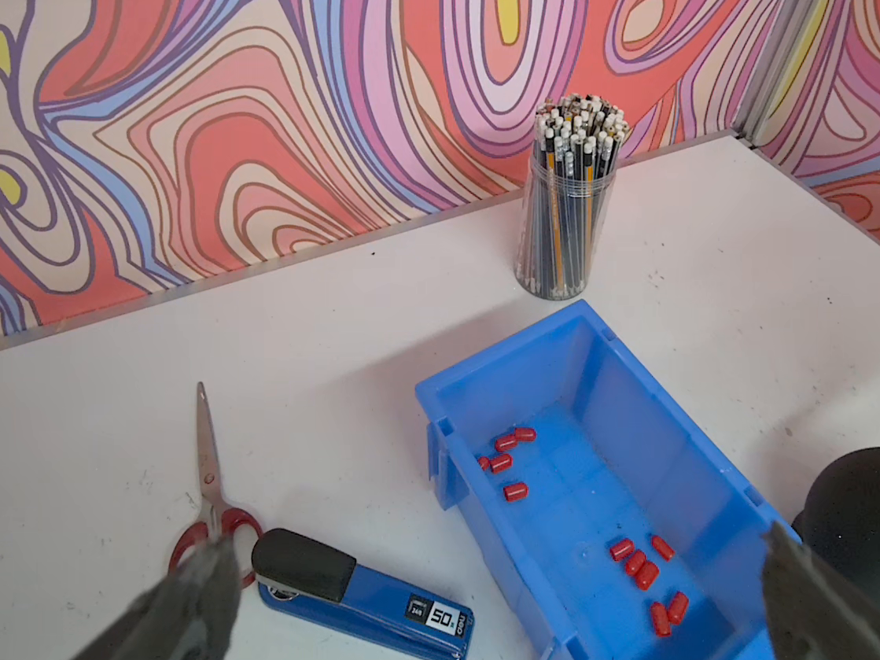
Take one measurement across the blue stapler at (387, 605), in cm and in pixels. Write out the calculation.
Actual span ≈ 14.5 cm
Endpoints: (252, 560), (471, 633)
Span in the image = √((471 − 252)² + (633 − 560)²) = 231 px
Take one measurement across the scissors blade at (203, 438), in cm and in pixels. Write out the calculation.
Actual span ≈ 9.9 cm
Endpoints: (196, 394), (214, 507)
Span in the image = √((214 − 196)² + (507 − 394)²) = 114 px
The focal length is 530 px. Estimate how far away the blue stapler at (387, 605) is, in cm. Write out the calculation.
Distance from the camera = focal length × actual span ÷ span in the image = 530 × 14.5 ÷ 231 = 33.3 cm
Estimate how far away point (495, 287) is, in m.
0.582
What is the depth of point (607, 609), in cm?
37.9
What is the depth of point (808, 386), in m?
0.517
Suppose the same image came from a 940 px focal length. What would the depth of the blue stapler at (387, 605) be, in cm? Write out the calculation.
Distance from the camera = focal length × actual span ÷ span in the image = 940 × 14.5 ÷ 231 = 59.0 cm
